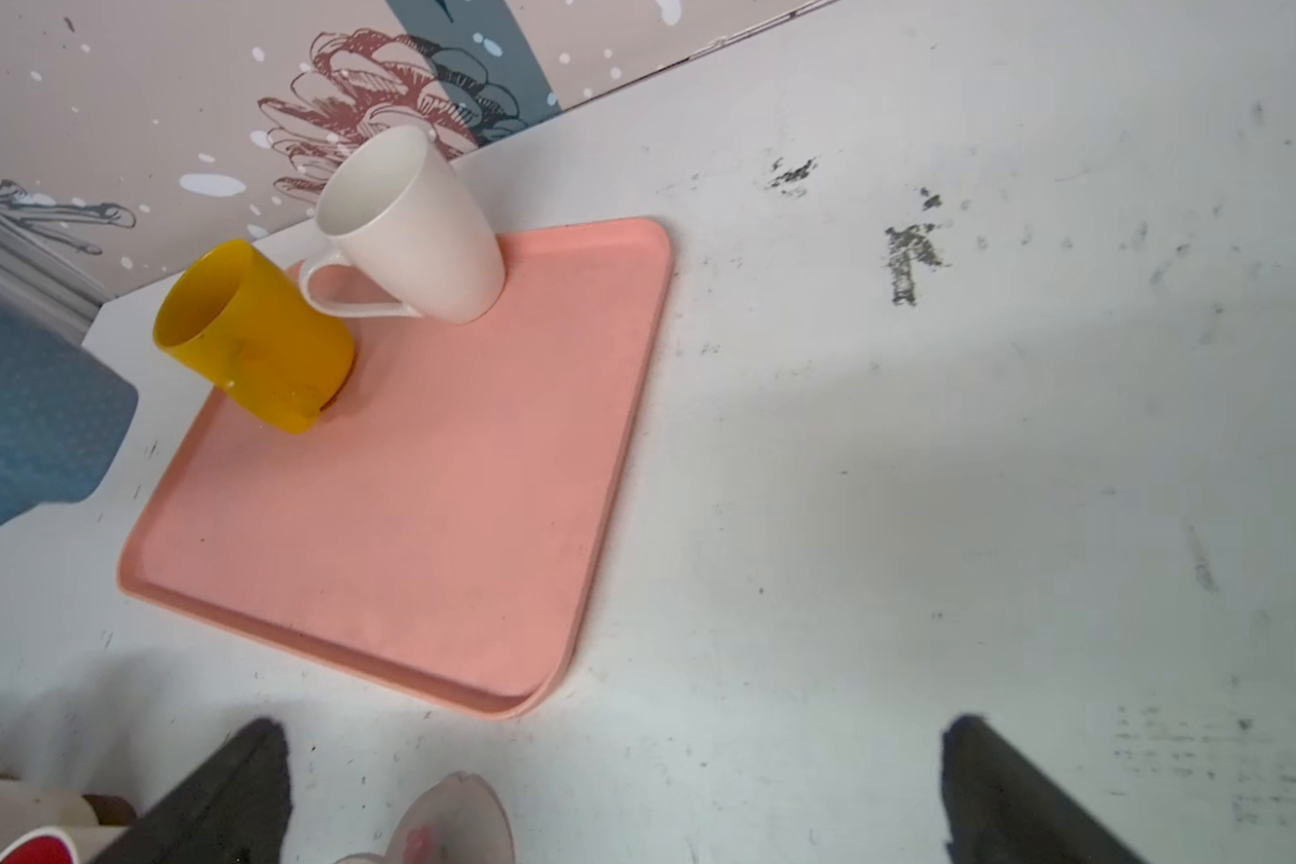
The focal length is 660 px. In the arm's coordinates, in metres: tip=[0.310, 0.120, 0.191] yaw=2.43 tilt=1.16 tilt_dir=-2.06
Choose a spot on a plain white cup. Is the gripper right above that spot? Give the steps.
Plain white cup: pixel (400, 219)
Spot straight below the gripper: (843, 831)
Error right in the image ≈ -0.163 m
Error up in the image ≈ 0.263 m
Image right, in the arm's axes = (cos(yaw), sin(yaw)) = (cos(2.43), sin(2.43)) = (-0.757, 0.653)
Image up, in the arm's axes = (-sin(yaw), cos(yaw)) = (-0.653, -0.757)
Move = error right × image right + error up × image up = -0.163 × (-0.757, 0.653) + 0.263 × (-0.653, -0.757) = (-0.048, -0.306) m
Goal = tip + move = (0.310, 0.120) + (-0.048, -0.306) = (0.262, -0.186) m
Length of the move = √((-0.048)² + (-0.306)²) = 0.310 m
Lined up (within 0.02 m)? 0.310 ≥ 0.02, so no
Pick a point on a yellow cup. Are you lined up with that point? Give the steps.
Yellow cup: pixel (239, 324)
Spot straight below the gripper: (843, 831)
Error right in the image ≈ -0.288 m
Error up in the image ≈ 0.243 m
Image right, in the arm's axes = (cos(yaw), sin(yaw)) = (cos(2.43), sin(2.43)) = (-0.757, 0.653)
Image up, in the arm's axes = (-sin(yaw), cos(yaw)) = (-0.653, -0.757)
Move = error right × image right + error up × image up = -0.288 × (-0.757, 0.653) + 0.243 × (-0.653, -0.757) = (0.059, -0.372) m
Goal = tip + move = (0.310, 0.120) + (0.059, -0.372) = (0.369, -0.252) m
Length of the move = √(0.059² + (-0.372)²) = 0.377 m
Lined up (within 0.02 m)? 0.377 ≥ 0.02, so no
